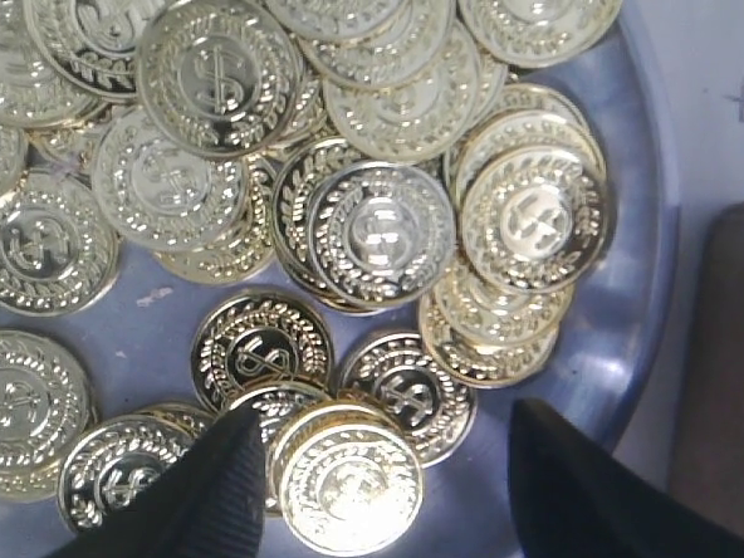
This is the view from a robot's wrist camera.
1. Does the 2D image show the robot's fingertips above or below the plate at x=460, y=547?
above
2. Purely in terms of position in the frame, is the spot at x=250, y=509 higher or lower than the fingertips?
lower
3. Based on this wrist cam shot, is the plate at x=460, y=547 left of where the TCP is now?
no
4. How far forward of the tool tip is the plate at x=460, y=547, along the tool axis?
around 1.7 centimetres
